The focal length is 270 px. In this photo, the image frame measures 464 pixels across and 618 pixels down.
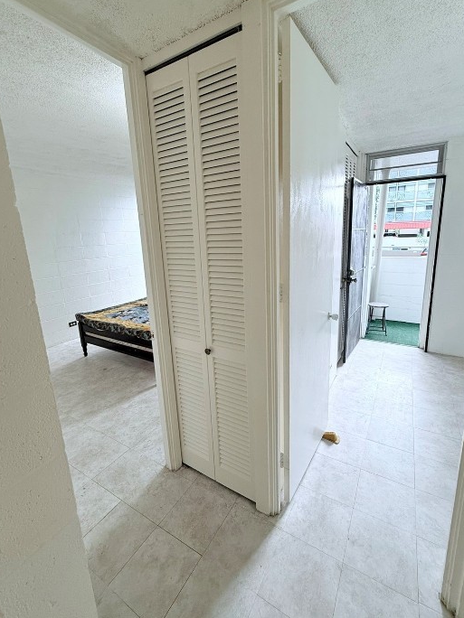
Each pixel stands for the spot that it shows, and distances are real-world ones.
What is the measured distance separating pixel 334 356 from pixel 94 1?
277 centimetres

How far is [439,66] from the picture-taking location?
4.75 ft

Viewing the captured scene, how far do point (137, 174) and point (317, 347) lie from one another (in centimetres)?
140

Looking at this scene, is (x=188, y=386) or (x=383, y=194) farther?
(x=383, y=194)

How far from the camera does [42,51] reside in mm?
1319

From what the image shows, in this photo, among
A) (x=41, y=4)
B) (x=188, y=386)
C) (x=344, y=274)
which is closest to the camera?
(x=41, y=4)

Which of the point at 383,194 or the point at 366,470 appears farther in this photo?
the point at 383,194

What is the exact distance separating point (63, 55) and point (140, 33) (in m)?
0.54

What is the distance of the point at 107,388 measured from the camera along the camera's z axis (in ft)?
9.37

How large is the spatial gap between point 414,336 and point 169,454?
3638 mm

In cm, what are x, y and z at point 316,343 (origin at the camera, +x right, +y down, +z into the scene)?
(51, 20, 165)

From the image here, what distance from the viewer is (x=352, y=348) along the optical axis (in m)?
3.27

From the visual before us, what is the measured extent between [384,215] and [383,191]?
13.7 inches

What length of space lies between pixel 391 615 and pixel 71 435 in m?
2.17

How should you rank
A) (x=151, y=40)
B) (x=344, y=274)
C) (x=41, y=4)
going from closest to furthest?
(x=41, y=4), (x=151, y=40), (x=344, y=274)

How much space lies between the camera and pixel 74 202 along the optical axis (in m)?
4.00

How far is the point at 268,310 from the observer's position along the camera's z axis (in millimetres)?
1204

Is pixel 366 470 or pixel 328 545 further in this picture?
pixel 366 470

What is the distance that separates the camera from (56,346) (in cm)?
397

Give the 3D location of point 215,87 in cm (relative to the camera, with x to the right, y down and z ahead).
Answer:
(-7, -95, 112)

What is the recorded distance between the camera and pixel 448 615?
3.58 ft

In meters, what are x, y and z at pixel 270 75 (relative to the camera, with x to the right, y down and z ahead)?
(0.15, -0.89, 0.99)

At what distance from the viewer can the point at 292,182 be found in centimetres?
112
